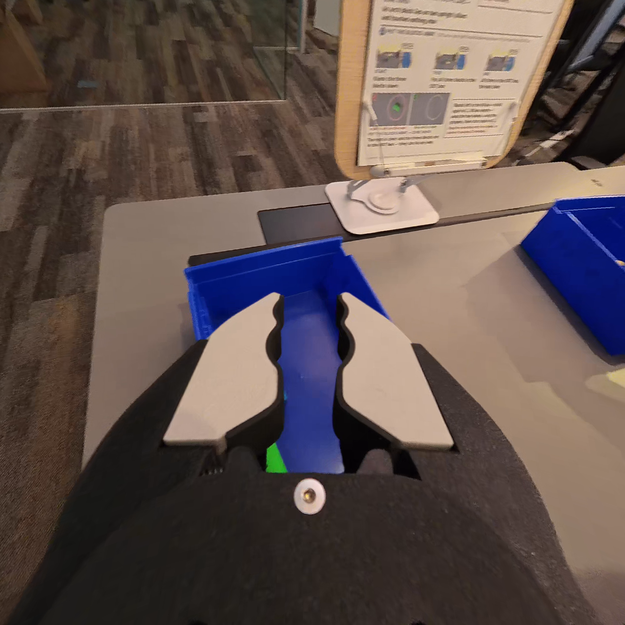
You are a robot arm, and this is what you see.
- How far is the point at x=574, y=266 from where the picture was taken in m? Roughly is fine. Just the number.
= 0.48
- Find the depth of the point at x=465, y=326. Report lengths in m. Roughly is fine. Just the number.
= 0.44
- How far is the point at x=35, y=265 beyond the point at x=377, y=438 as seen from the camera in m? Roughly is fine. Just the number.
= 1.18
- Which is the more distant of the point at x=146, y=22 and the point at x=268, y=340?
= point at x=146, y=22
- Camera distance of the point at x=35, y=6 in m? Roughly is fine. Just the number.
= 2.69
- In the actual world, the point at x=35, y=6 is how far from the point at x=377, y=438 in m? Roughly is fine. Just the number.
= 5.01
